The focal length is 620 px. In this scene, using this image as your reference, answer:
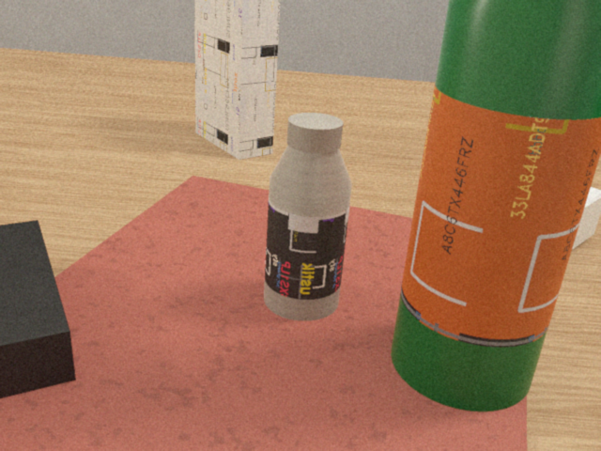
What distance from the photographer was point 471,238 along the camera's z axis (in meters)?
0.271

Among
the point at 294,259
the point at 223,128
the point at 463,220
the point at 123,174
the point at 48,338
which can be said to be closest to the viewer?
the point at 463,220

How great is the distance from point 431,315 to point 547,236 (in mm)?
66

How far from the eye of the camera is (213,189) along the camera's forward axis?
531 mm

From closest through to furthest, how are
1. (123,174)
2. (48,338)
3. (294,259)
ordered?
(48,338), (294,259), (123,174)

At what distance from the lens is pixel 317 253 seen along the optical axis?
0.348 metres

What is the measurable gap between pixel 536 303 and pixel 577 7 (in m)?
0.129

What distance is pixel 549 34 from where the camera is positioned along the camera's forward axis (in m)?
0.228

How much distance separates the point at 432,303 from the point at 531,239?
0.056 meters

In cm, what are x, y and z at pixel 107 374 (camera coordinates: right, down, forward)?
(-9.8, 7.5, 31.5)

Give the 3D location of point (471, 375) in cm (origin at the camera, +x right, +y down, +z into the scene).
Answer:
(8.3, 7.2, 29.9)

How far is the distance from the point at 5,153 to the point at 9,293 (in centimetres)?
30.7

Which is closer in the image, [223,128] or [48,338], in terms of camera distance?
[48,338]

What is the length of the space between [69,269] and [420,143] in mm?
421

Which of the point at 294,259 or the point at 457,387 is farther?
the point at 294,259

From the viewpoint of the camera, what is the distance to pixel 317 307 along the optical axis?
1.199ft

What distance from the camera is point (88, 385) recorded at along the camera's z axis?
0.306 metres

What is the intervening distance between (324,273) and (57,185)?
0.922ft

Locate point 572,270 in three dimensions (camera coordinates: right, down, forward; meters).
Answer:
(0.198, 0.032, 0.451)

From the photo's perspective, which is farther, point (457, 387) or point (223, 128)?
point (223, 128)

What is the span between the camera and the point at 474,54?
0.246 metres

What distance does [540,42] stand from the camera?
0.755 ft

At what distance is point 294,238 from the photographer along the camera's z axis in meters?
0.344
